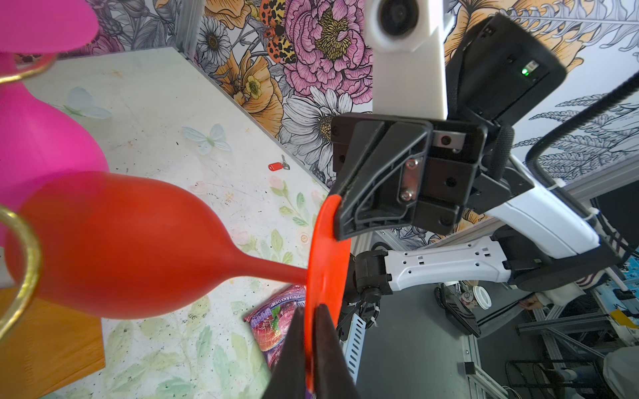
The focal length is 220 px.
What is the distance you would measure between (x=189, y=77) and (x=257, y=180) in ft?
1.145

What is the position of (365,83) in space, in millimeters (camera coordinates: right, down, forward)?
(140, -276, 601)

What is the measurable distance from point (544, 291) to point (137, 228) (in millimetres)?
533

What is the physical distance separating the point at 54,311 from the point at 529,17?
883 mm

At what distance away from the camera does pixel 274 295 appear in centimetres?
45.6

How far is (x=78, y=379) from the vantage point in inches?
10.69

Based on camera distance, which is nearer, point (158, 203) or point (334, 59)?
point (158, 203)

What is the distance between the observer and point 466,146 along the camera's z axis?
14.3 cm

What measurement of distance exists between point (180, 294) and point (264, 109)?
711 mm

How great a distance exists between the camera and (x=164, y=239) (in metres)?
0.118

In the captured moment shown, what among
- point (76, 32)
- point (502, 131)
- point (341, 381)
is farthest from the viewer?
point (502, 131)

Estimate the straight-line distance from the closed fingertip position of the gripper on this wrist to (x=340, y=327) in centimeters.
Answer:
45.7

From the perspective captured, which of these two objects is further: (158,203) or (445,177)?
(445,177)

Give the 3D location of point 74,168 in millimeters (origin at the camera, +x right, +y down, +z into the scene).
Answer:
(-169, -16, 160)

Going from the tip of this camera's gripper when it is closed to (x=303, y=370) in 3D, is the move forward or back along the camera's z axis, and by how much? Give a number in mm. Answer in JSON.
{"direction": "back", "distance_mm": 32}

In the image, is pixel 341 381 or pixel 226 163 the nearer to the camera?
pixel 341 381

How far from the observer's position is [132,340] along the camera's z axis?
0.314 m

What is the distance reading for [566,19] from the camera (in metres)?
0.422

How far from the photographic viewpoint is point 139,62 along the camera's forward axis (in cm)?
57.0

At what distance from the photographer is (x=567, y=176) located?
0.529 m

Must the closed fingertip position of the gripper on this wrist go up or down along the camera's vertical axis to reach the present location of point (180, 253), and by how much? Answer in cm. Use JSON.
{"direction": "up", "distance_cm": 2.1}

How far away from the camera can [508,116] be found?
0.586 feet

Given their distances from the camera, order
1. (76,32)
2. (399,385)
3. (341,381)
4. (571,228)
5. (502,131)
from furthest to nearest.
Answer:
(399,385) > (571,228) > (502,131) > (76,32) > (341,381)

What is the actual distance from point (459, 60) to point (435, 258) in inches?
13.38

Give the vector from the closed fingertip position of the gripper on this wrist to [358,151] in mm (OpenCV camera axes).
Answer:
(28, -74, 43)

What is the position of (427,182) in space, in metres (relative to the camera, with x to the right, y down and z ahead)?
(0.081, -0.007, 0.159)

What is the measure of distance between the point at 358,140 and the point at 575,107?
65.0 centimetres
